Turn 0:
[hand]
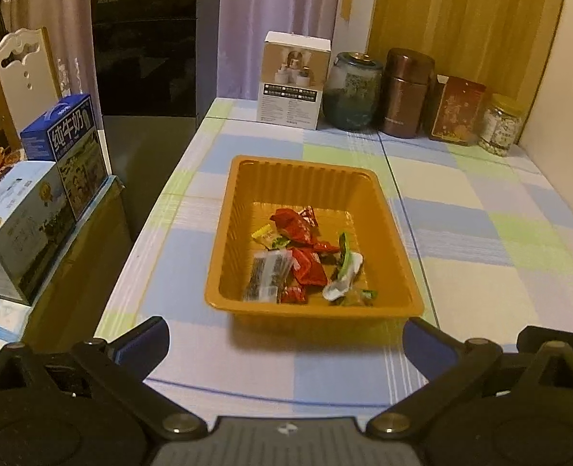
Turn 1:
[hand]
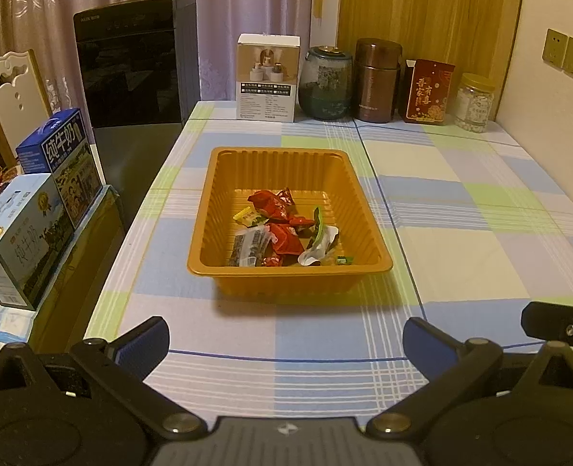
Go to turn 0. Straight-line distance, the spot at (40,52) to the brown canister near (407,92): 1358 millimeters.
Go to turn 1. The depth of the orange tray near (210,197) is 446 millimeters.
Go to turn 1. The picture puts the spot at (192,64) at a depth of 1024 millimeters.
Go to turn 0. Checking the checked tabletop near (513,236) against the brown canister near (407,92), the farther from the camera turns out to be the brown canister.
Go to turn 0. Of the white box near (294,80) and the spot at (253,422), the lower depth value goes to the spot at (253,422).
